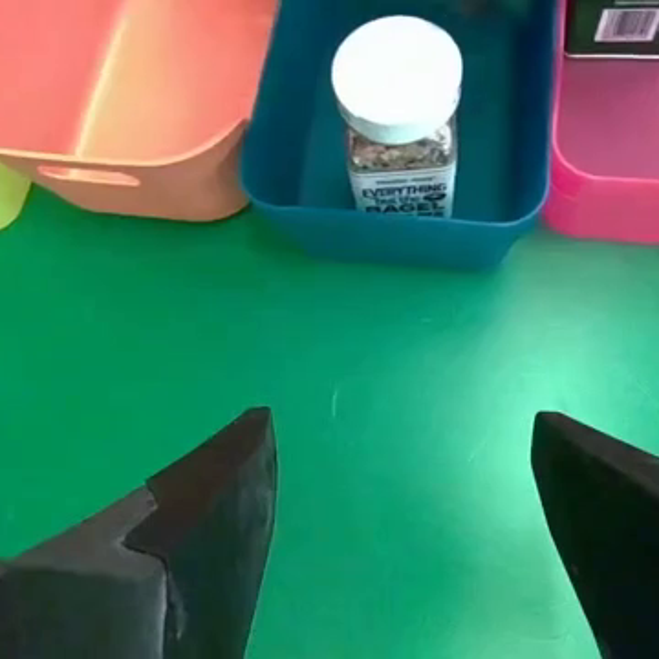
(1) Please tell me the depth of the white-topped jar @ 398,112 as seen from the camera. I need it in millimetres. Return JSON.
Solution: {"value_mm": 201}
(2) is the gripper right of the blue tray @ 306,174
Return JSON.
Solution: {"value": true}
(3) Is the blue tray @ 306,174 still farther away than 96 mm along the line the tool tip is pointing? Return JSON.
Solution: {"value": true}
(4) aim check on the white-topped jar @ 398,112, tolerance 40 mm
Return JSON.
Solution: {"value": false}
